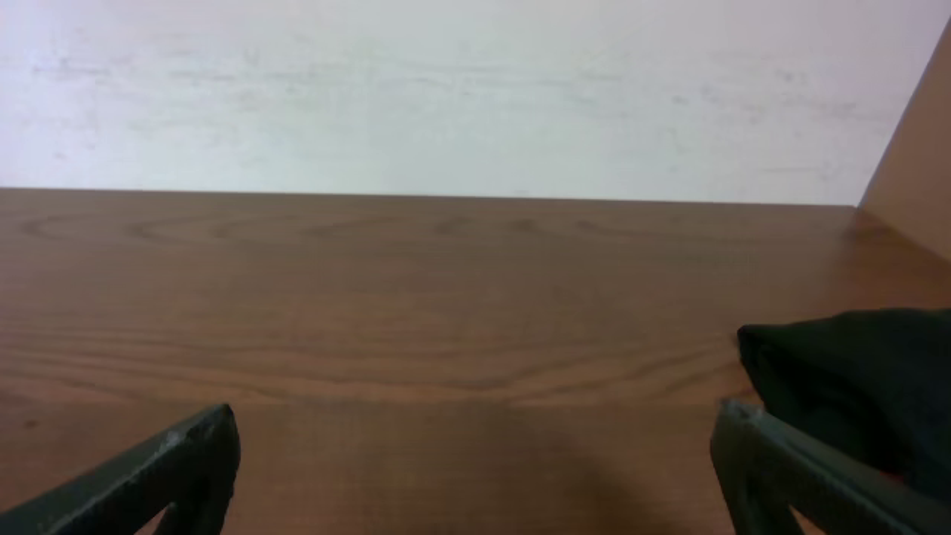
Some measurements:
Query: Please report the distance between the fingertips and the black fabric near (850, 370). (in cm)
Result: 28.9 centimetres
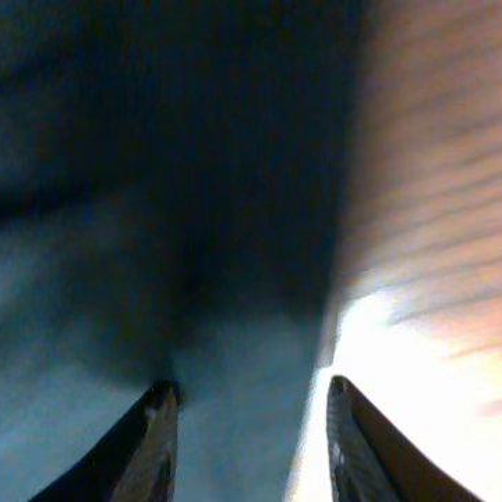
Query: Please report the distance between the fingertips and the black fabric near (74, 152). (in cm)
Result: 6.3 centimetres
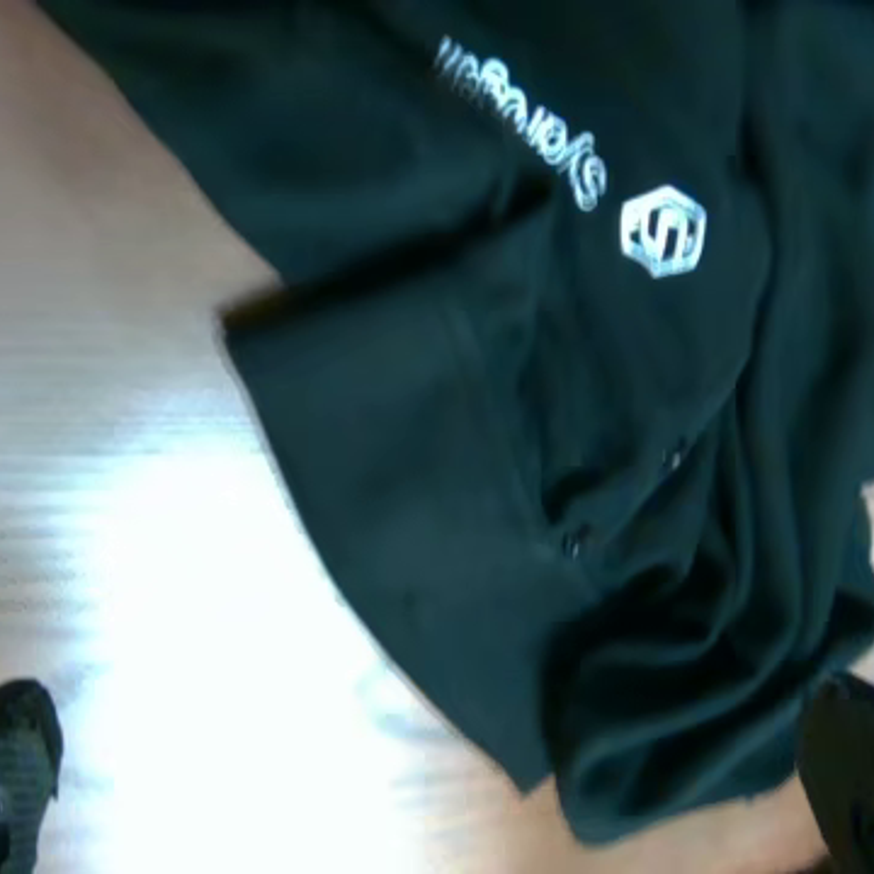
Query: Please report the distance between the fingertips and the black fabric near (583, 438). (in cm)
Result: 16.6 centimetres
